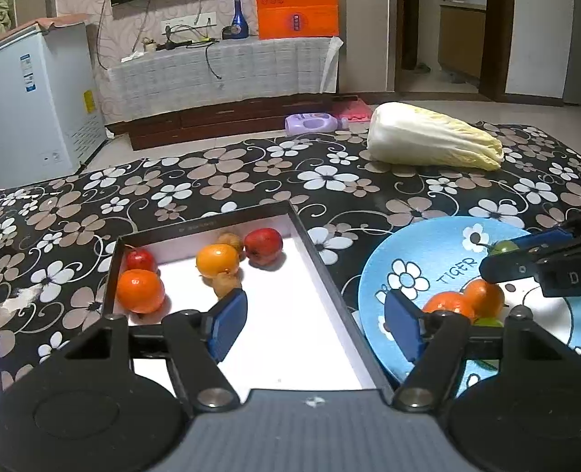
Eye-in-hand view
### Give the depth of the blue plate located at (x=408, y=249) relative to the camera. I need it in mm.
Looks like 288 millimeters.

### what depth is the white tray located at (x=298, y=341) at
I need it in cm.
Close to 24.6 centimeters.

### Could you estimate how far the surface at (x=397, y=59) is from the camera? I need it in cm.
Somewhere near 198.2 centimeters.

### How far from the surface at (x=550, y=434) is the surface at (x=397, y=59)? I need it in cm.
Just about 238.6 centimeters.

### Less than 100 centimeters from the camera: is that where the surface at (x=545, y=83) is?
no

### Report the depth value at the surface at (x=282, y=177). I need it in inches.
Close to 17.8 inches.

